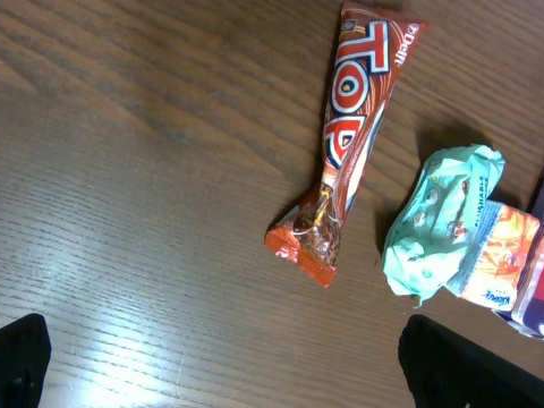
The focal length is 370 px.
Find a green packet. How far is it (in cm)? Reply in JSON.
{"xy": [431, 234], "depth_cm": 24.2}
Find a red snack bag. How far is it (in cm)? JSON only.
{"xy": [381, 33], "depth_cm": 21.0}
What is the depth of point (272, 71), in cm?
23.1
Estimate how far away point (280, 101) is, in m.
0.236
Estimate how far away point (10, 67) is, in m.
0.203
